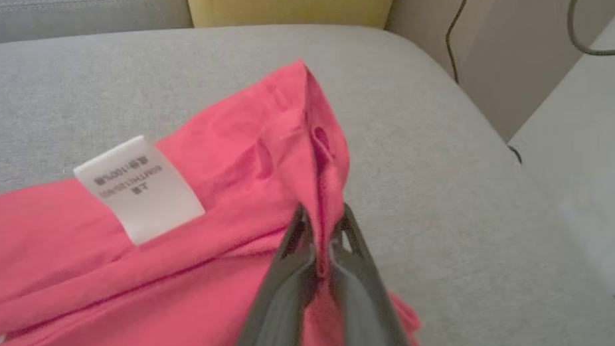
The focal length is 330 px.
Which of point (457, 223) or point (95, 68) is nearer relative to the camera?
point (457, 223)

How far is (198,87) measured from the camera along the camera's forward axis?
283mm

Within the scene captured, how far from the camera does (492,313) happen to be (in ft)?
0.658

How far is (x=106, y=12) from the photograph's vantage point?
458mm

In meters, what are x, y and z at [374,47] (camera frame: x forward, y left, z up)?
(0.371, -0.075, 0.142)

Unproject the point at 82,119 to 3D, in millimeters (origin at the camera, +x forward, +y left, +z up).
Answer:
(244, 165, 39)

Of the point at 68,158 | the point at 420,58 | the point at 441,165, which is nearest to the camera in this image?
the point at 68,158

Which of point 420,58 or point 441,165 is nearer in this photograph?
point 441,165

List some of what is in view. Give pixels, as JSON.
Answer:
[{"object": "garment", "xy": [27, 277]}]

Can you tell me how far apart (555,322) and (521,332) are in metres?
0.029

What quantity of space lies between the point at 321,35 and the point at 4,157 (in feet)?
0.982

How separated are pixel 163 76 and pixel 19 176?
0.130 meters

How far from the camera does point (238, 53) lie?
1.063 ft

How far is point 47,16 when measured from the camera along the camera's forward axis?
1.419 ft

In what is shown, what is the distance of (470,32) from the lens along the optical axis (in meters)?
0.388

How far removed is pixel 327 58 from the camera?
34.1 centimetres

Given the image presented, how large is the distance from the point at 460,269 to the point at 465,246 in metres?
0.019

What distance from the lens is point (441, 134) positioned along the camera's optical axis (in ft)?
0.956
